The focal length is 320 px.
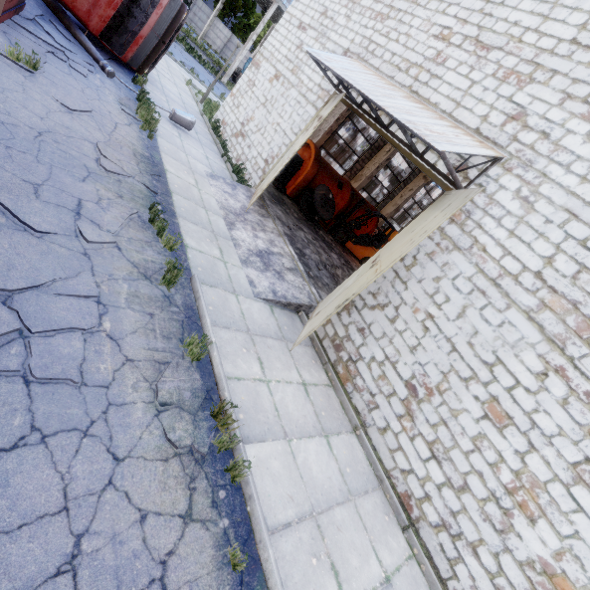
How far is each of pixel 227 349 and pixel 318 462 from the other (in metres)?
2.27

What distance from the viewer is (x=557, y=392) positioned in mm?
4874

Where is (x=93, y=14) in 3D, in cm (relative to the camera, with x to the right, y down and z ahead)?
(-595, -825, 934)

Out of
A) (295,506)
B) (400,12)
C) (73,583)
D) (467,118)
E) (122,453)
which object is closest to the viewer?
(73,583)

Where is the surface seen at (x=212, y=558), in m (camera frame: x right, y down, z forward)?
(-0.79, 2.52, 3.02)

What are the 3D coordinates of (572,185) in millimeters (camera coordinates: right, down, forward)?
(4684, -1844, 5418)

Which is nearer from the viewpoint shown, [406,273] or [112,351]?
[112,351]

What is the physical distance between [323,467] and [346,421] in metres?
1.47

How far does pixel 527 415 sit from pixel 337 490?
10.5 feet

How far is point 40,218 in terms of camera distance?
4193 mm

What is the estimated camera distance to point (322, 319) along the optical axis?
564 centimetres

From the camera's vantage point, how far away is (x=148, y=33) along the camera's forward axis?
10.7 meters

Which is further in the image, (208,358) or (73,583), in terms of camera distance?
(208,358)

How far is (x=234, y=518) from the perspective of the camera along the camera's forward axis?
11.2 ft

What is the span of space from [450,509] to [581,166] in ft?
20.3

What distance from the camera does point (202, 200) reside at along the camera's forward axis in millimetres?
8446

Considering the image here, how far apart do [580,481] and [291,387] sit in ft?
14.3

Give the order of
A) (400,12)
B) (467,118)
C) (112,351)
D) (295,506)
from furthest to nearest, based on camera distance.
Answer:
(400,12)
(467,118)
(295,506)
(112,351)

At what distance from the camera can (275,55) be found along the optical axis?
509 inches

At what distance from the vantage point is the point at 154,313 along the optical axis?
457cm

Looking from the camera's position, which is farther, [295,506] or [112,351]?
[295,506]

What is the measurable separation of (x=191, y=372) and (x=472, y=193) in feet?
15.1

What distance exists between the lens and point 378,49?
921cm
